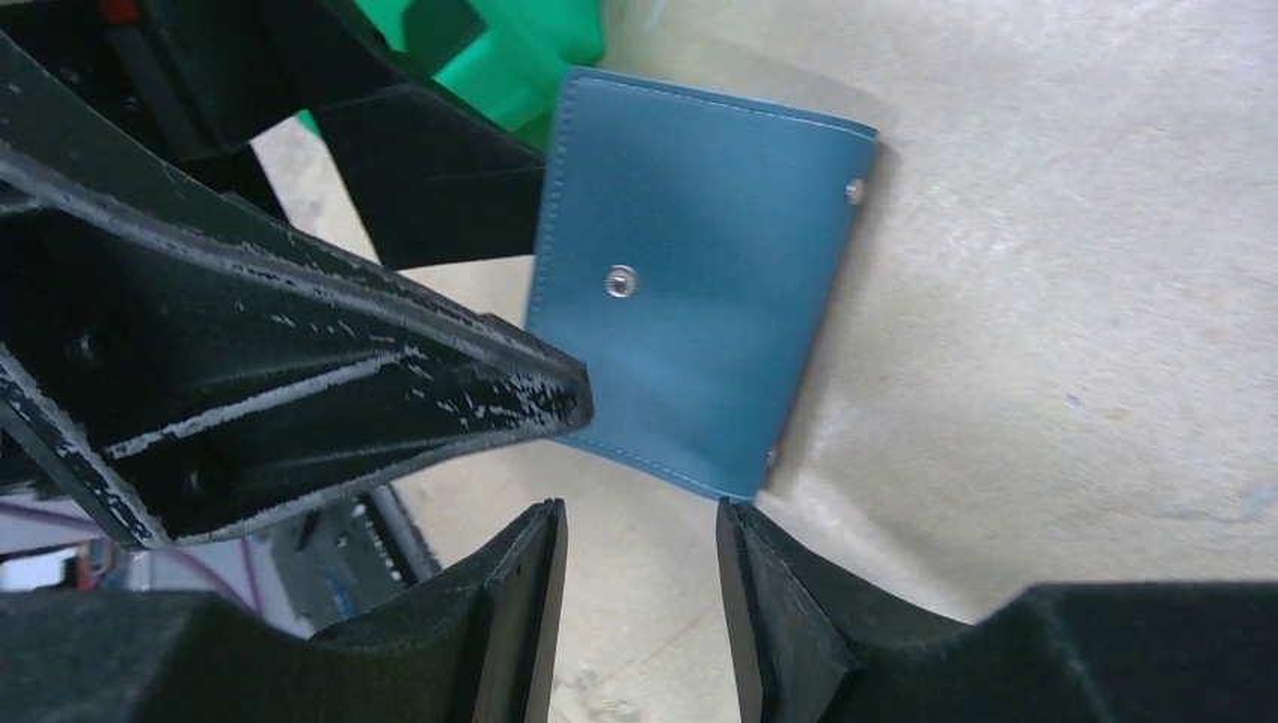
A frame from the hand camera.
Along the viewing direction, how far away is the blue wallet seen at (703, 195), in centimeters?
16.9 centimeters

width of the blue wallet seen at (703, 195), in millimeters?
80 millimeters

